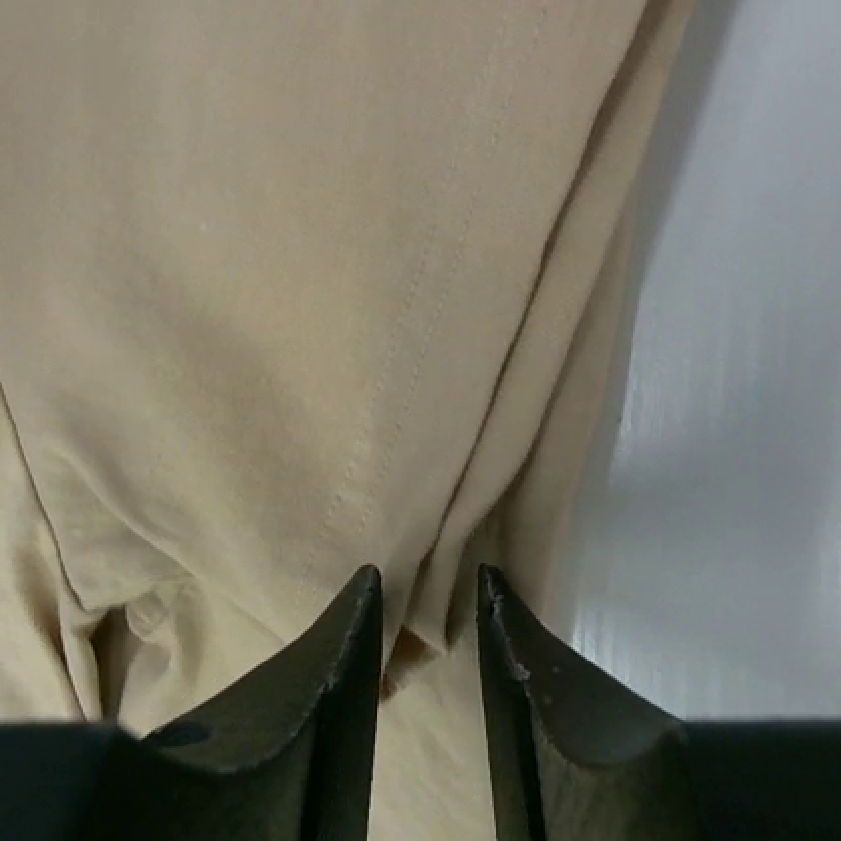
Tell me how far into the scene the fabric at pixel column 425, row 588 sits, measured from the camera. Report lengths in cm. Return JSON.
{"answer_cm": 15.3}
